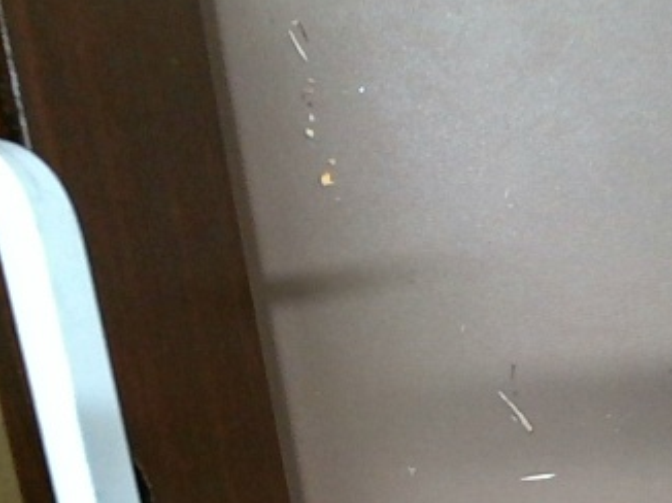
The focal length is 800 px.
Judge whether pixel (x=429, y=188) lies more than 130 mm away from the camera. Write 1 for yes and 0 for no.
1

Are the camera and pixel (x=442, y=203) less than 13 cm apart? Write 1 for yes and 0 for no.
0

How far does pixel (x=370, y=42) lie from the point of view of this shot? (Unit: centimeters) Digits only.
27.0

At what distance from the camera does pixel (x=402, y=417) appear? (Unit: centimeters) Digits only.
27.4

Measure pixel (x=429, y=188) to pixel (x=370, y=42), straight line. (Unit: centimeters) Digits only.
5.1

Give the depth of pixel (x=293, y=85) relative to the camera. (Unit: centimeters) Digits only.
27.9

